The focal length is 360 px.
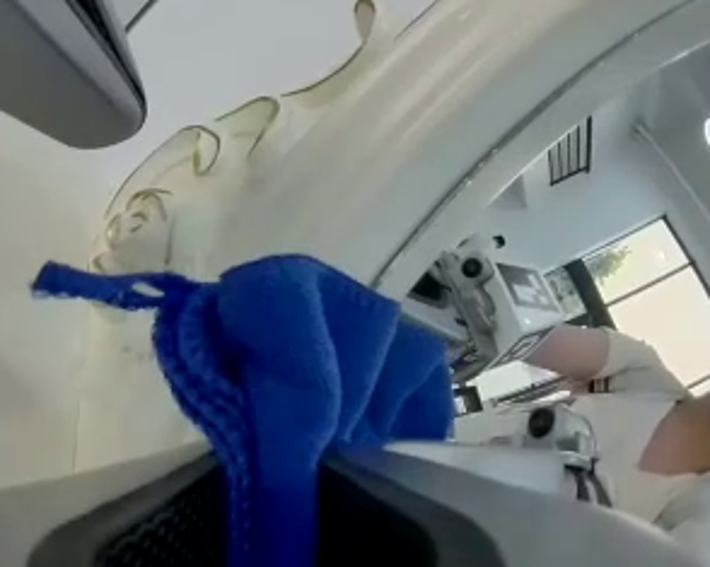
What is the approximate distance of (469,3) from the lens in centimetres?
12.1

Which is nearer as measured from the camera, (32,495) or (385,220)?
(32,495)

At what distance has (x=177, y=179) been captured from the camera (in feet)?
0.623

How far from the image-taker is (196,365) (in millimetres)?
89

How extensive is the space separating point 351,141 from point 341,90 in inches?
1.39

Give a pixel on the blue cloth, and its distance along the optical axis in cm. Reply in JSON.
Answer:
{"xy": [283, 375], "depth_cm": 8.7}

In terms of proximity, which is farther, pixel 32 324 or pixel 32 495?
pixel 32 324

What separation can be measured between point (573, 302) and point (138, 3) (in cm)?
683.9

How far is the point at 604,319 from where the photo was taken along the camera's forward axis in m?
5.699

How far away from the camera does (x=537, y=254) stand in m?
6.212

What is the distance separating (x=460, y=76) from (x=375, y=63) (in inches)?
1.64

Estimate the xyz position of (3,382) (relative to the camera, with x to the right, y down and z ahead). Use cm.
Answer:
(-22.2, 7.1, 16.7)

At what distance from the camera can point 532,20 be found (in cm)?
10.7

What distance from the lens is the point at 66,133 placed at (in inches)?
3.06

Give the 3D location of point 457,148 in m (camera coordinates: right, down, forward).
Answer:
(0.037, -0.046, 0.124)

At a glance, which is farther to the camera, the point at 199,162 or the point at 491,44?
the point at 199,162

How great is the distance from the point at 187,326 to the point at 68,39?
80 millimetres

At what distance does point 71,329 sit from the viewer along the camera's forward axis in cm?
21.8
